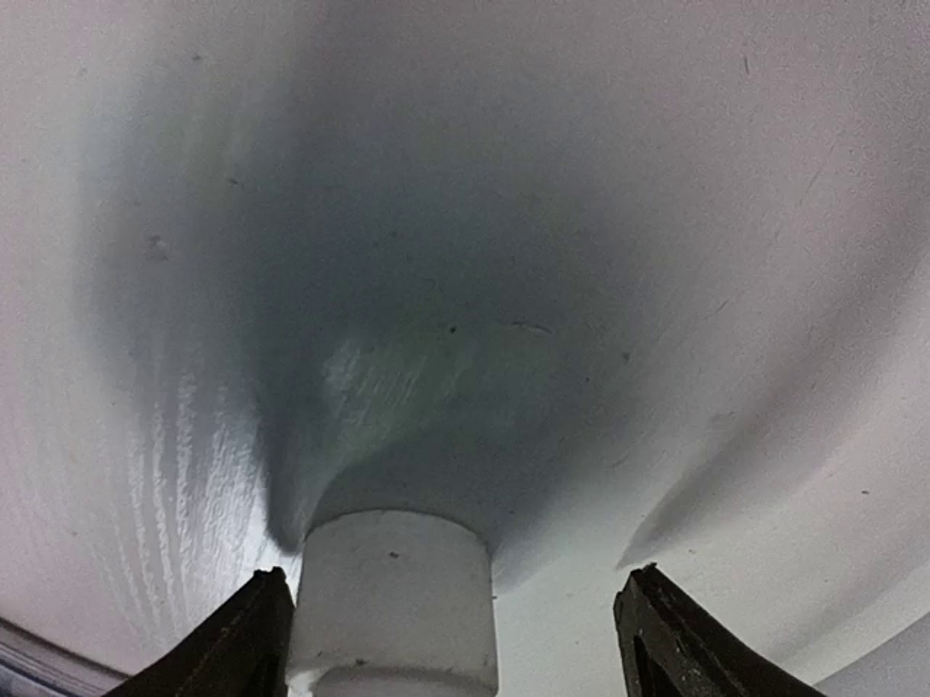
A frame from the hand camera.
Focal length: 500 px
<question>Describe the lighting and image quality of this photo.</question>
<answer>Dim, grainy and shadowy</answer>
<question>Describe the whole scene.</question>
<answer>A smooth, pale grey-white surface with small specks and soft shadows fills most of the view. At the bottom, a pale object with a curved top edge sits by two black ridged gripper tips. A patch of streaky, shiny reflection shows on the left.</answer>
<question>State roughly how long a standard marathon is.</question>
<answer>About 42 kilometres</answer>
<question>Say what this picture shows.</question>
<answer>A pale, rounded object sits at the bottom of the view near two dark gripper fingers, against a smooth whitish surface.</answer>
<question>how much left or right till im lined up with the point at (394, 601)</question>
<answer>1.2 cm left</answer>
